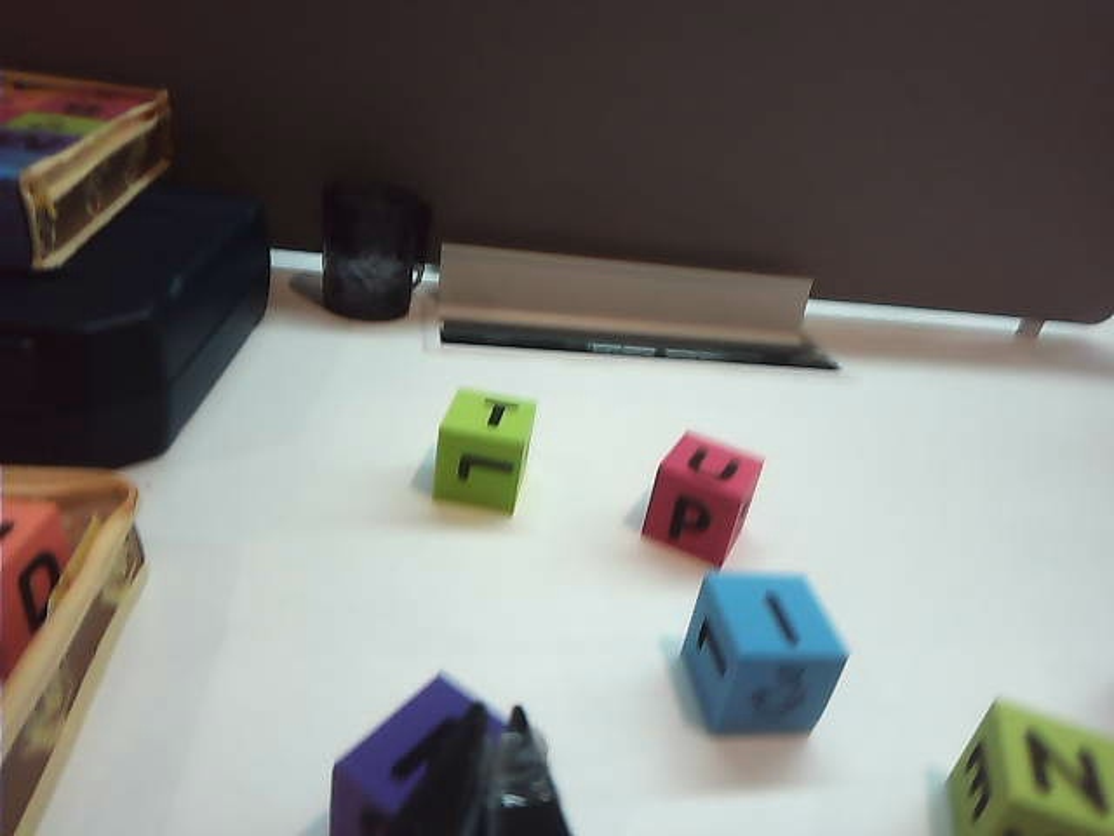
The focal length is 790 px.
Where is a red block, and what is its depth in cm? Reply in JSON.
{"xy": [705, 483], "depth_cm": 43.6}
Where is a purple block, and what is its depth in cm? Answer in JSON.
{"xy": [376, 775], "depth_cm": 25.1}
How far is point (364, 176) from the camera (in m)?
0.690
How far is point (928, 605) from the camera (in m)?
0.457
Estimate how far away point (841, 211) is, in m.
0.782
